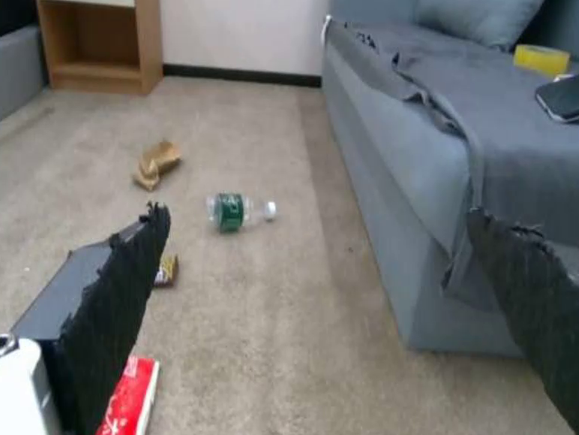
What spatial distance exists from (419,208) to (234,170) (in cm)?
67.2

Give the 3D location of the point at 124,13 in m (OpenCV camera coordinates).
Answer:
(-0.791, -0.730, 1.744)

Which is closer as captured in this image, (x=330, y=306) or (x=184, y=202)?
(x=330, y=306)

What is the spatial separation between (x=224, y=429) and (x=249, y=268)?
302 millimetres

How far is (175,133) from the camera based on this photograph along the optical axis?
1305 mm

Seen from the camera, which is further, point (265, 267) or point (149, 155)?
point (149, 155)

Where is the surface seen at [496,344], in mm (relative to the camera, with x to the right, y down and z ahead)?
(356, 163, 619)

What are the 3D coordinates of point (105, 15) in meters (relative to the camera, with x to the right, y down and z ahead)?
(-0.879, -0.723, 1.739)

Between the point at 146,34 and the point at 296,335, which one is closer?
the point at 296,335

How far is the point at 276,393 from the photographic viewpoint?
56.2 cm

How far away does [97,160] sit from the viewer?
1.095 m

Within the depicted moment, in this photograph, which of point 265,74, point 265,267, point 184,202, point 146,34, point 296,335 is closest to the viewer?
point 296,335

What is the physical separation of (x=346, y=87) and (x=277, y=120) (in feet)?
1.512

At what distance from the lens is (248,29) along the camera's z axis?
1.825 metres

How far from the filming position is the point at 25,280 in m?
0.698

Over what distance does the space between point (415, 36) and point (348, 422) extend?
916 millimetres

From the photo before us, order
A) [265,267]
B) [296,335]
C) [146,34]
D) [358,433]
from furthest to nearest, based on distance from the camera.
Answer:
[146,34]
[265,267]
[296,335]
[358,433]

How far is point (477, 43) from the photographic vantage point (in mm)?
1141

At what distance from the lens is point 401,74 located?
0.723m

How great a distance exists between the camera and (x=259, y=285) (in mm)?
742

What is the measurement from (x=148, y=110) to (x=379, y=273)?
3.634ft

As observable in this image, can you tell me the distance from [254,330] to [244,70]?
1.446m

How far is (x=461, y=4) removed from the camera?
1235mm
